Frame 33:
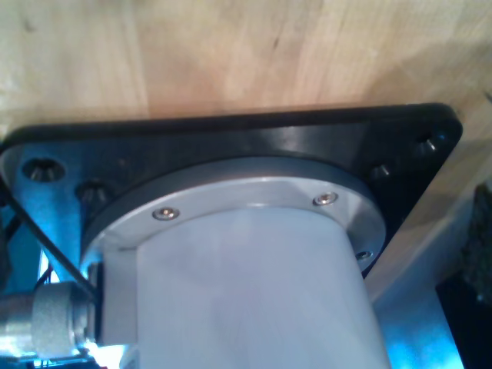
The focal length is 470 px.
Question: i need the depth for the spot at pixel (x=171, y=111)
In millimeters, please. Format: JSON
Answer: {"answer_mm": 136}

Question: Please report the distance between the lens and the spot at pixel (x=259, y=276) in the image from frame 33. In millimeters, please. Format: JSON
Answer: {"answer_mm": 143}

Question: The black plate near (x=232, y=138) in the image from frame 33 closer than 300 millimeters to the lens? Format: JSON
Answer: {"answer": true}

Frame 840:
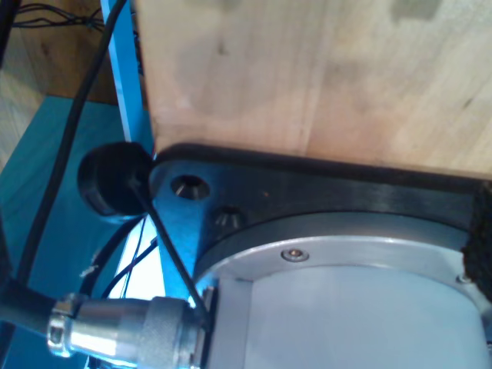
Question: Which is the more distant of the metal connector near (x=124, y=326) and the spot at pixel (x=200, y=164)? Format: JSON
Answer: {"answer": "metal connector near (x=124, y=326)"}

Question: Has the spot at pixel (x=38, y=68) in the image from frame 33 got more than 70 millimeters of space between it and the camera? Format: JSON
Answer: {"answer": true}

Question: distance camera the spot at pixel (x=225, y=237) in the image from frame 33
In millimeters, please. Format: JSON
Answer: {"answer_mm": 149}

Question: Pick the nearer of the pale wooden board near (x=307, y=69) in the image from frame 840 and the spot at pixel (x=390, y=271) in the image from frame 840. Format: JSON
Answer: {"answer": "pale wooden board near (x=307, y=69) in the image from frame 840"}

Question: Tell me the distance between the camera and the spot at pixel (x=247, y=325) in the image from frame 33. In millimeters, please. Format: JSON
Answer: {"answer_mm": 135}

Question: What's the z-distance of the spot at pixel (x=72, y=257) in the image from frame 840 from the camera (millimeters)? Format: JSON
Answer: {"answer_mm": 759}

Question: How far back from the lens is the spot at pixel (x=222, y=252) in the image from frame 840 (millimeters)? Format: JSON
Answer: {"answer_mm": 153}

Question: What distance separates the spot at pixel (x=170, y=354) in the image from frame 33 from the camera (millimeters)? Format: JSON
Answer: {"answer_mm": 136}

